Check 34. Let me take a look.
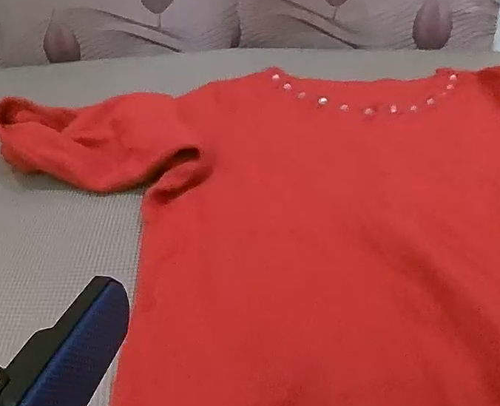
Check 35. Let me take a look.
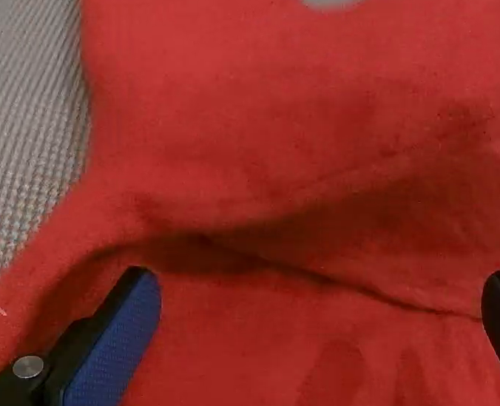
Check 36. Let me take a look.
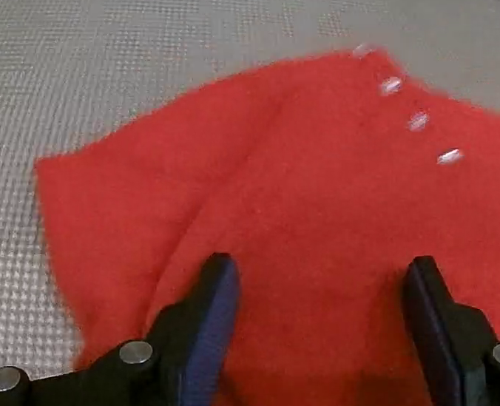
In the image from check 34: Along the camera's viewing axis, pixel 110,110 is fifteen inches out.
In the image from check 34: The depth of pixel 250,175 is thirteen inches.
